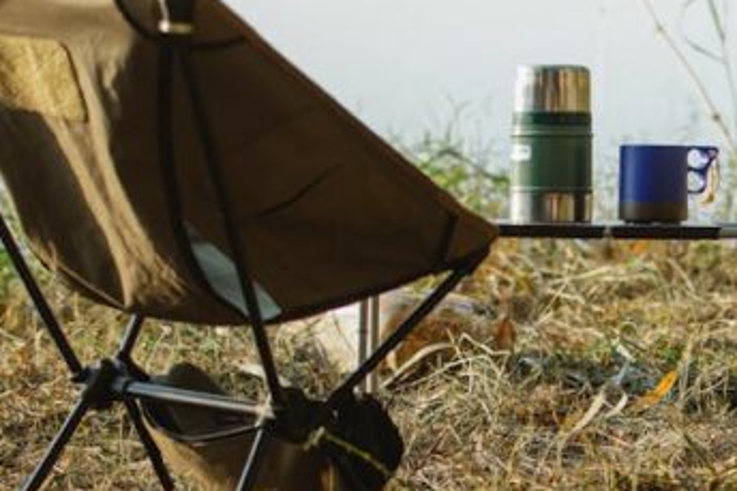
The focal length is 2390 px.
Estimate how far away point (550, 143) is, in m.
4.445
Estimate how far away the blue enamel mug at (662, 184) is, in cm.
442.6
